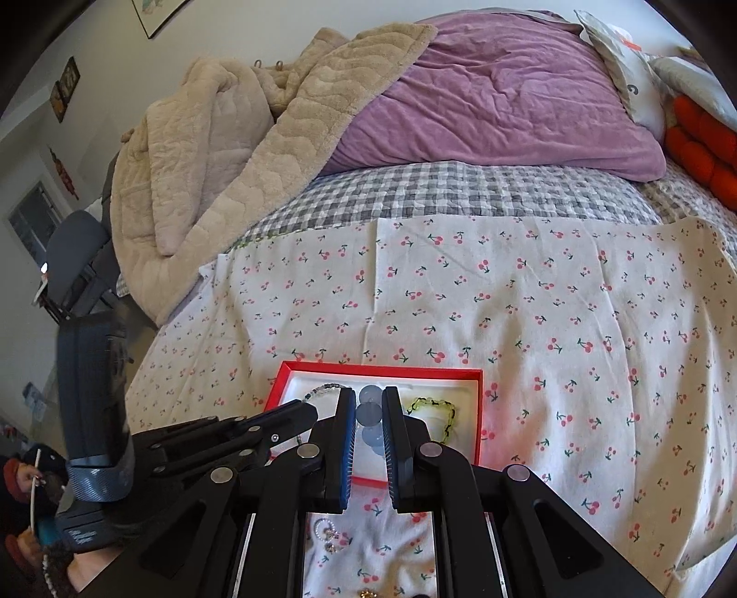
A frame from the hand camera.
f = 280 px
- far object the tray located at (475, 416) vs the spot at pixel (428, 278): The spot at pixel (428, 278)
- sensor-to-spot at pixel (447, 146) distance: 44 cm
- range delta the spot at pixel (178, 191) minus the spot at pixel (418, 246): 19 cm
- depth separation the spot at pixel (613, 308) to the spot at pixel (319, 262): 16 cm
